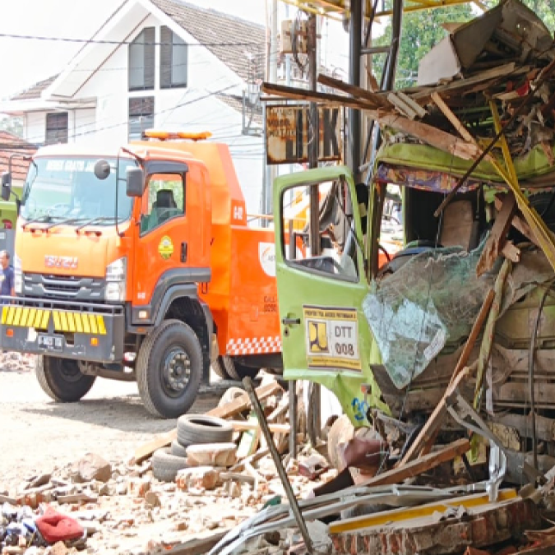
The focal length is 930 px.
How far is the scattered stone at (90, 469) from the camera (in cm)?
878.1
